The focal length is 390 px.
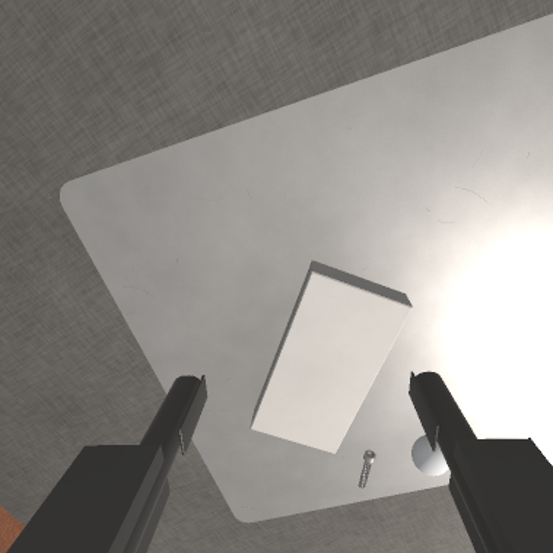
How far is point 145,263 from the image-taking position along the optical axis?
26.4 centimetres

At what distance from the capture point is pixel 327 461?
30.8 centimetres

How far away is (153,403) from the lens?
0.304 m

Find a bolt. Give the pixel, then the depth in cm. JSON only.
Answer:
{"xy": [366, 467], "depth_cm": 29.8}

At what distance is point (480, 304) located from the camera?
0.818 ft

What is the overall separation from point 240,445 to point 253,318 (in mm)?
116

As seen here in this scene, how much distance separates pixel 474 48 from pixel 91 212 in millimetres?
235

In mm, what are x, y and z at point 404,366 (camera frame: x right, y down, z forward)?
(93, 66, 271)

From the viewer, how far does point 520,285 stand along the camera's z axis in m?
0.242

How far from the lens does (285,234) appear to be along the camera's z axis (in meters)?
0.247

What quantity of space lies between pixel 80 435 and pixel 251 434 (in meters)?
0.139

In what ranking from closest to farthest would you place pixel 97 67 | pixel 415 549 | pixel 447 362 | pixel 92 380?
pixel 97 67
pixel 447 362
pixel 92 380
pixel 415 549

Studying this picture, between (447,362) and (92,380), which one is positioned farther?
(92,380)

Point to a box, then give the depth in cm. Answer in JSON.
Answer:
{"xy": [329, 356], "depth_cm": 24.8}

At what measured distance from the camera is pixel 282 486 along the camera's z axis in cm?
32.2

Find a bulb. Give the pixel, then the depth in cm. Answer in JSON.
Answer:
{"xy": [428, 457], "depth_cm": 26.6}

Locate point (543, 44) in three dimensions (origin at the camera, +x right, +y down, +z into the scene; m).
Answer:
(0.137, -0.117, 0.200)

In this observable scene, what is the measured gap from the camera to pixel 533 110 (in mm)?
210

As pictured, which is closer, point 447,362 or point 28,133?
point 28,133

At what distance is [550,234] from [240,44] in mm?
209
